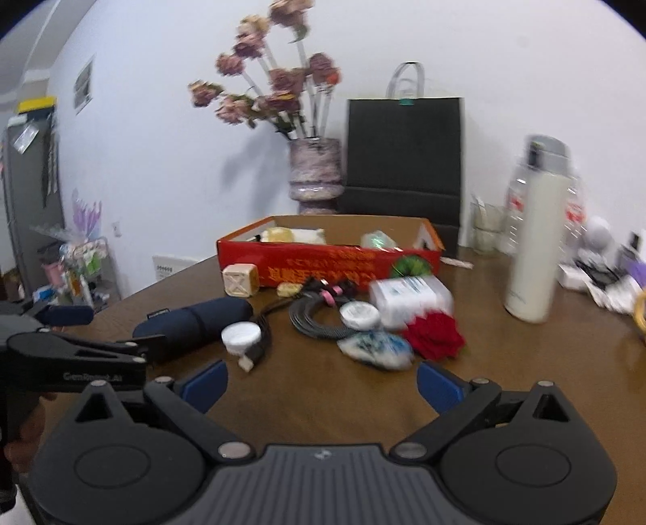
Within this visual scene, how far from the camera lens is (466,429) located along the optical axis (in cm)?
6.3

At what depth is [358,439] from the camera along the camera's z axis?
19.1cm

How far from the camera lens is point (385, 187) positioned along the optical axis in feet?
1.892

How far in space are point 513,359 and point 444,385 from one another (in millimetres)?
214

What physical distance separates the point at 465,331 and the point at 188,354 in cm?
30.3

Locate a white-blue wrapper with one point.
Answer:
[376, 349]

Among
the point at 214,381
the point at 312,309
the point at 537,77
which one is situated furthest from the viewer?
the point at 537,77

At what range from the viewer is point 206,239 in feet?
3.354

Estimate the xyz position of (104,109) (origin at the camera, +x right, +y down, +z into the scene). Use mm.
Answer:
(-1191, -985, 1072)

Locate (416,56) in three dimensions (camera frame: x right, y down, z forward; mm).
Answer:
(211, -541, 512)

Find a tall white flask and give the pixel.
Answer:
(533, 259)

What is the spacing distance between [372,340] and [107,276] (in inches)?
73.36

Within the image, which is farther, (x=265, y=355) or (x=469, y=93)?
(x=469, y=93)

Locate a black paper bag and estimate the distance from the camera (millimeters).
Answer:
(404, 150), 532 millimeters

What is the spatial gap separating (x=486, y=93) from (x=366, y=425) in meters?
0.682

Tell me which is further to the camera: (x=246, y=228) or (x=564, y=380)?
(x=246, y=228)

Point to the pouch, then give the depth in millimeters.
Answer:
(194, 323), 285 millimeters

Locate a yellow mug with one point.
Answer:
(640,313)

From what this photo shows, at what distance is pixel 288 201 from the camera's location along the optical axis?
0.818 metres

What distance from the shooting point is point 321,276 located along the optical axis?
16.01 inches

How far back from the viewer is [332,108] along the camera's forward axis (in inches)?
25.65

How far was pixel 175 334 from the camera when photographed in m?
0.270

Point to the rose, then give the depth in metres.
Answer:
(436, 335), 0.263 metres
